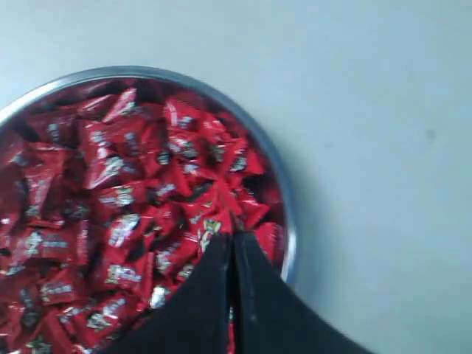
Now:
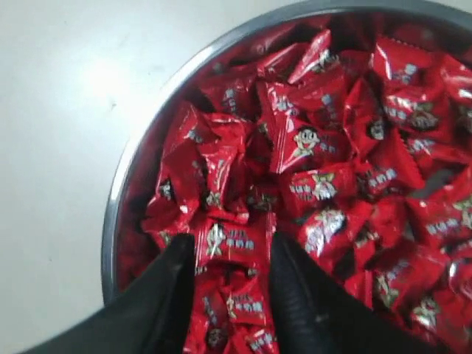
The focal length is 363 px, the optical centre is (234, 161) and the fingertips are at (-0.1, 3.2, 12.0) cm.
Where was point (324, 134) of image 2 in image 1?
[127, 160]
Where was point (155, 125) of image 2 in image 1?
out of view
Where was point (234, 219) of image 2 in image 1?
[51, 226]
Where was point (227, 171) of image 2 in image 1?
[47, 189]
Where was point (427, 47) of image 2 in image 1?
[198, 107]
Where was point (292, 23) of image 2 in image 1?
[109, 79]
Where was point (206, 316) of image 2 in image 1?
[22, 304]
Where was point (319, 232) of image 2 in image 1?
[120, 230]
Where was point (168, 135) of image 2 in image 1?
out of view
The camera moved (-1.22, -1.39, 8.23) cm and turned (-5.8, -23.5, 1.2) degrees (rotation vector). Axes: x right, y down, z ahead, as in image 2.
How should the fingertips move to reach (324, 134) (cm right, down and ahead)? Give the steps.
Match in image 1: (127, 160)
Lens distortion: small
Without the rotation = (127, 160) rotated by (5.8, 23.5, -1.2) degrees = (279, 124)
Shift in x = 279 - 324 = -45 px
Pixels from centre = 279 - 234 = 45 px
Depth = (focal length · move right - pixels from centre · move ahead) / shift = (363 · (-1.22) - 45 · 8.23) / (-45) = (-442.86 - 370.35) / (-45) = -813.21 / (-45) = 18.1 cm
Right of the camera = (x - centre x) · depth / focal length = (324 - 234) · 18.1 / 363 = 4.5 cm
Down from the camera = (y - centre y) · depth / focal length = (134 - 161) · 18.1 / 363 = -1.3 cm
From the fingertips = (right, down, depth) - fingertips = (4.5, -1.3, 18.1) - (-0.1, 3.2, 12.0) = (4.6, -4.5, 6.1) cm
Between the fingers? no
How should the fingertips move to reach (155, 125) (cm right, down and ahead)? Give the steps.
Match in image 1: out of view, so can't triangulate
Depth ≈ 20.1 cm
Right of the camera = (x - centre x) · depth / focal length = (155 - 234) · 20.1 / 363 = -4.4 cm
Down from the camera = (y - centre y) · depth / focal length = (125 - 161) · 20.1 / 363 = -2.0 cm
From the fingertips = (right, down, depth) - fingertips = (-4.4, -2.0, 20.1) - (-0.1, 3.2, 12.0) = (-4.3, -5.2, 8.1) cm
Between the fingers? no
